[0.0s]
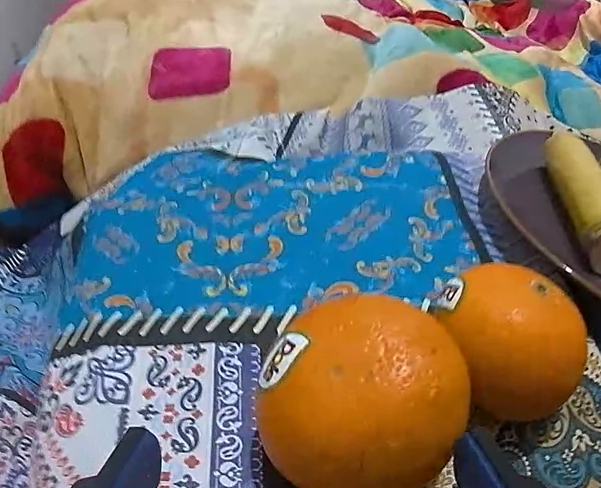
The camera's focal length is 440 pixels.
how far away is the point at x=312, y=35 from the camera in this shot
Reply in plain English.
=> 19.7 inches or so.
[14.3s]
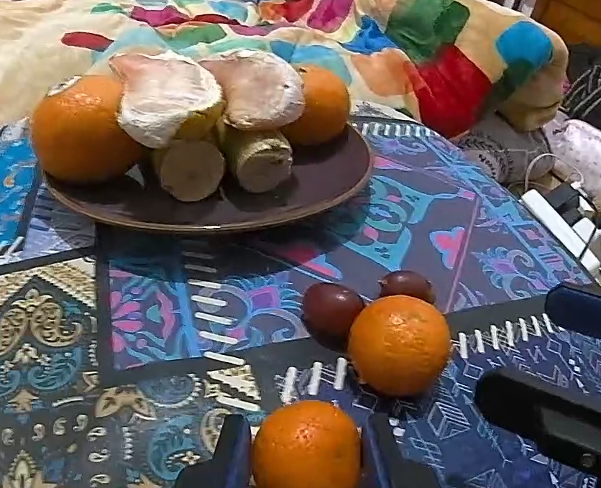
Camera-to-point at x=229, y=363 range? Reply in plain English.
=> The point at x=229, y=363 sits about 6.2 inches away.
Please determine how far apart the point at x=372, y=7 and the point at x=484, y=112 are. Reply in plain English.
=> My estimate is 12.5 inches.
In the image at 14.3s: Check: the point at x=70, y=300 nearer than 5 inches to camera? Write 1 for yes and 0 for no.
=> 0
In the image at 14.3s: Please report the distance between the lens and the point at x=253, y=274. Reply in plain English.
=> Close to 7.7 inches.
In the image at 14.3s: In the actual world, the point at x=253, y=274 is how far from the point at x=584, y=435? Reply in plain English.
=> My estimate is 5.8 inches.
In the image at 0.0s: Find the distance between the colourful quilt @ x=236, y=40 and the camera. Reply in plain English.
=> Roughly 19.5 inches.
